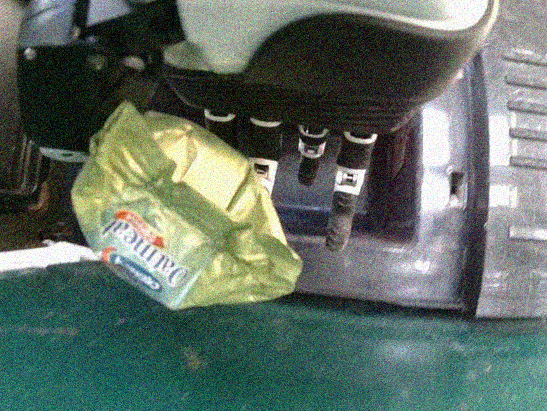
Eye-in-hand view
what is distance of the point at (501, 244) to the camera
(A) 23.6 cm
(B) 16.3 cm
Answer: (B) 16.3 cm
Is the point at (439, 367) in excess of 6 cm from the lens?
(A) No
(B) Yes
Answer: (B) Yes
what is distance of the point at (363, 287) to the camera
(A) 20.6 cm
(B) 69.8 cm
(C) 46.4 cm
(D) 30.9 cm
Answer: (A) 20.6 cm
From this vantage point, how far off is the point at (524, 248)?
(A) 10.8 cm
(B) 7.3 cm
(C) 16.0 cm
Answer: (C) 16.0 cm
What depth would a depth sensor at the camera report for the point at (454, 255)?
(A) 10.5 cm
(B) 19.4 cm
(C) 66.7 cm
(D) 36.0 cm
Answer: (B) 19.4 cm
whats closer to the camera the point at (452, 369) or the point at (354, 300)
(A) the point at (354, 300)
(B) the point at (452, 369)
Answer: (B) the point at (452, 369)
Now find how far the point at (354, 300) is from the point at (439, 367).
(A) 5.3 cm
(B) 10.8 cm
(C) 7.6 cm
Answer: (B) 10.8 cm
